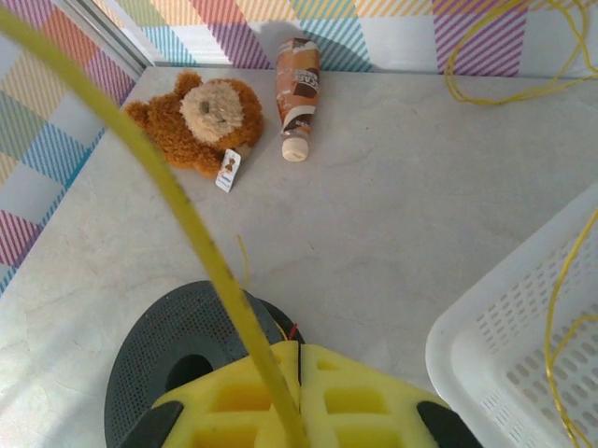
The small bottle lies, in relation to the white slotted basket @ column 484, row 354, on the left side of it in the image.
Toward the white slotted basket @ column 484, row 354, the brown teddy bear @ column 200, row 120 needs a camera-frame move of 10.4 in to the right, 9.1 in down and 7.3 in back.
the small bottle is the destination; in depth from the camera, the white slotted basket @ column 484, row 354 goes farther
Along the image's vertical axis, the small bottle is displaced from the white slotted basket @ column 484, row 354 in this direction: up.
